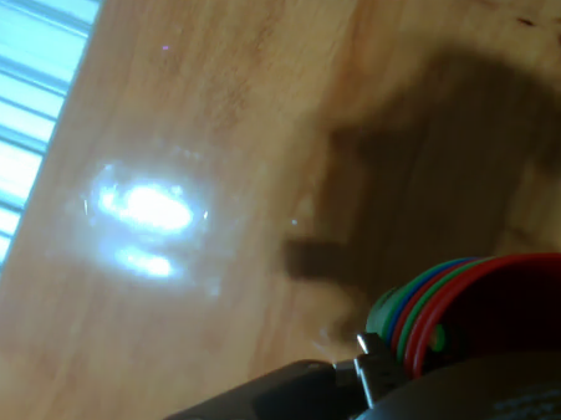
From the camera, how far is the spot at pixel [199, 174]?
415 mm
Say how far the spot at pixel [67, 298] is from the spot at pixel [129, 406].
93 mm
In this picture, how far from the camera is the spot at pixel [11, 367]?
413 mm
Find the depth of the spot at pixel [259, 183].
419 mm
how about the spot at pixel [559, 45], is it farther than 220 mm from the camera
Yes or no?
yes
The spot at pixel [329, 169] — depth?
422 mm
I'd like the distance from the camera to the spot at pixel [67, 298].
413 mm
